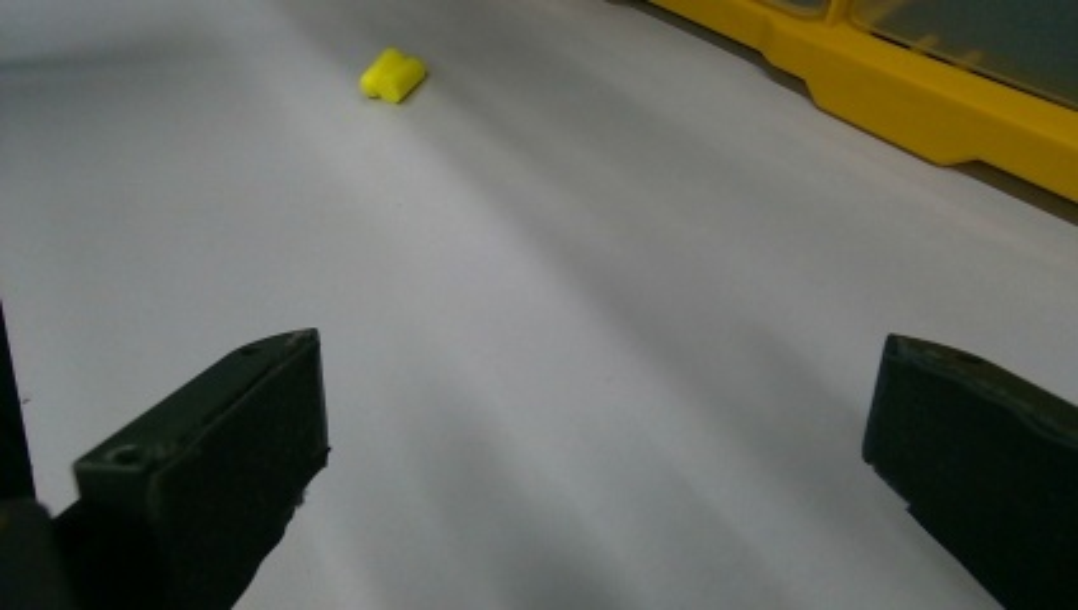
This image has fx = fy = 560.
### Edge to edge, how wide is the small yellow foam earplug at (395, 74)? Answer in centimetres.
2.2 cm

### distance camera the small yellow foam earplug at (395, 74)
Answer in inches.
9.6 in

